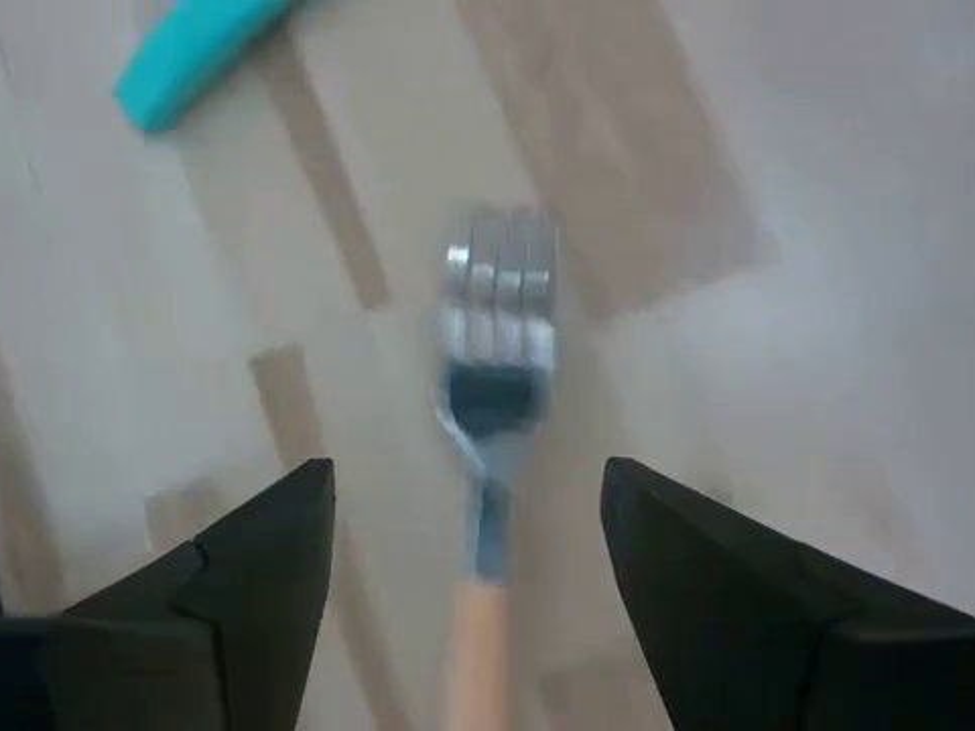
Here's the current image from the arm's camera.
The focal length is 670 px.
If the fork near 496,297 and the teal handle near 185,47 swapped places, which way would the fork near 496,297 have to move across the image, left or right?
left
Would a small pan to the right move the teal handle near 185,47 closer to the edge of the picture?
yes
